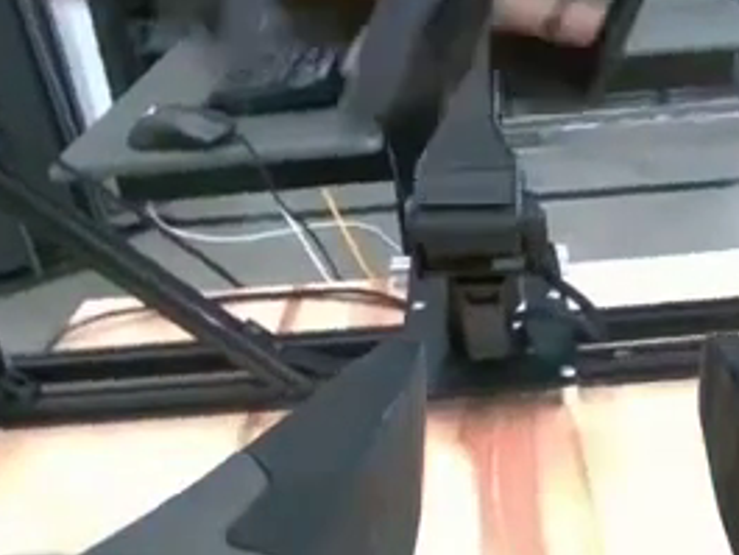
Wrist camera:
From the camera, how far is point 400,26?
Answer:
approximately 21.3 centimetres
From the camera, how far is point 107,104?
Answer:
approximately 342.0 centimetres
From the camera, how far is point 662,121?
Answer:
approximately 340.5 centimetres
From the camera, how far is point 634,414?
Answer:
approximately 59.6 centimetres
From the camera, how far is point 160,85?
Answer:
approximately 120.3 centimetres
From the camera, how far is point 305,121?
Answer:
approximately 103.5 centimetres
